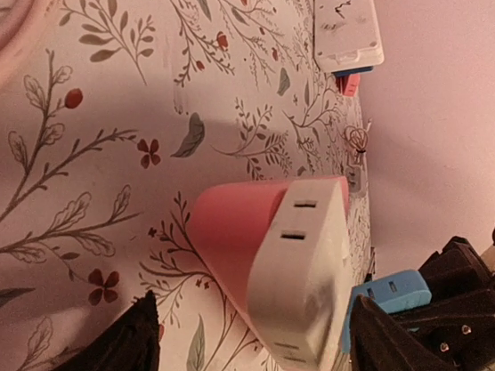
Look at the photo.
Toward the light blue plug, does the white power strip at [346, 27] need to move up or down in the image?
Down

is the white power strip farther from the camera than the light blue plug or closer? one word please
Farther

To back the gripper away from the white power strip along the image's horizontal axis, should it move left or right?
Left

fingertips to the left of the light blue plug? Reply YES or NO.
YES

